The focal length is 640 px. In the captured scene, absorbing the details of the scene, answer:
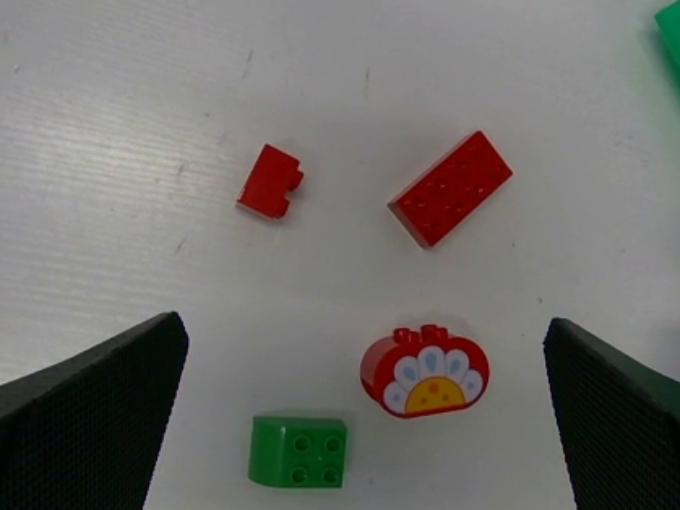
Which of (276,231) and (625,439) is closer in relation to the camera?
(625,439)

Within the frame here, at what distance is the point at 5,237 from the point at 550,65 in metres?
0.309

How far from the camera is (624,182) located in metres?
0.378

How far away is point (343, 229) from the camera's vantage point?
34.6 centimetres

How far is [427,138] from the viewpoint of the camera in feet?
1.164

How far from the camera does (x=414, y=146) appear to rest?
353 mm

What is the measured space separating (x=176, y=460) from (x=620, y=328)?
10.51 inches

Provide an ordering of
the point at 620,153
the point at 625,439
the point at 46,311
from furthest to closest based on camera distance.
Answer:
the point at 620,153
the point at 46,311
the point at 625,439

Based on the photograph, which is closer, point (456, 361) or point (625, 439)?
point (625, 439)

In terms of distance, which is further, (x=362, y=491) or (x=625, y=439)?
(x=362, y=491)

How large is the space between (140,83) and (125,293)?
4.16 inches

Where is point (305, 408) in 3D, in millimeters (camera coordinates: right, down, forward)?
(-18, 82, 343)

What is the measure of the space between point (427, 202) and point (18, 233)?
0.666 ft

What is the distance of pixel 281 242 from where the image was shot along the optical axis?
0.341 m

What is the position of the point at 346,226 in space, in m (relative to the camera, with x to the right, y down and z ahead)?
(0.004, -0.015, 0.347)

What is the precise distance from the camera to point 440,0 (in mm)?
356

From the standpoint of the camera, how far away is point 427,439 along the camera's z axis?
356 mm

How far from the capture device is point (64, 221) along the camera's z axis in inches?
12.64

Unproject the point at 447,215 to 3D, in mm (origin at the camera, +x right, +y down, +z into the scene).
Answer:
(58, -21, 337)

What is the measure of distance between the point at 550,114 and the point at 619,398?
301 millimetres

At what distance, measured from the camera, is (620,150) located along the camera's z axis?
0.377m

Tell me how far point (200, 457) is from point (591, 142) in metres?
0.286

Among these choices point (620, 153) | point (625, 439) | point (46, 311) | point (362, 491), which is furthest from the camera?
point (620, 153)
